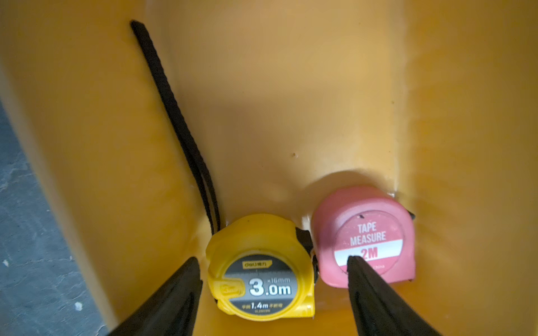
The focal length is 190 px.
Operator: Edge to edge, how wide is the rounded yellow plastic tape measure? (Unit: millimetres)
Robot: Roughly 55 millimeters.
Operator: Distance of the rounded yellow plastic tape measure from the lens? (Unit: millimetres)
Robot: Roughly 99 millimeters.
Operator: What depth does the camera see the shallow yellow-orange plastic storage box at? (Unit: millimetres)
Robot: Roughly 109 millimeters.
Operator: The rounded yellow plastic tape measure at column 260, row 279 and the shallow yellow-orange plastic storage box at column 327, row 95: distance? (Unit: millimetres)
Robot: Roughly 102 millimeters.
